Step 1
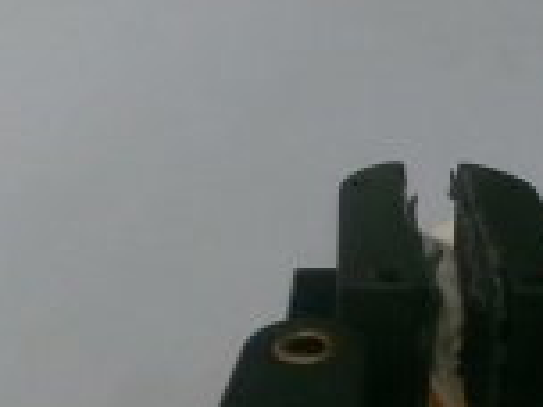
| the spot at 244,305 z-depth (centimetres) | 16.9 |
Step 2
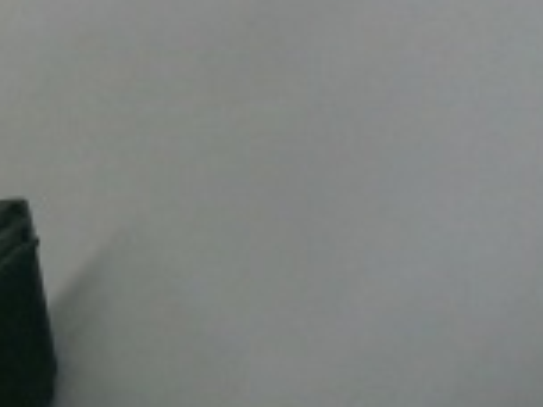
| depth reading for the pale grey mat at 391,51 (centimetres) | 12.1 |
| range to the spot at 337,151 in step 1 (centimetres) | 19.1 |
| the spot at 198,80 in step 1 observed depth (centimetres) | 21.1 |
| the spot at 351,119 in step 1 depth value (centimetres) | 19.7 |
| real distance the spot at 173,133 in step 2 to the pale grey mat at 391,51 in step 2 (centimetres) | 3.6 |
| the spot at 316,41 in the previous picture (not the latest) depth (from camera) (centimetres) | 21.5 |
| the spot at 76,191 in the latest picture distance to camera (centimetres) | 11.4 |
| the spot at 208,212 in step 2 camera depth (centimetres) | 11.1 |
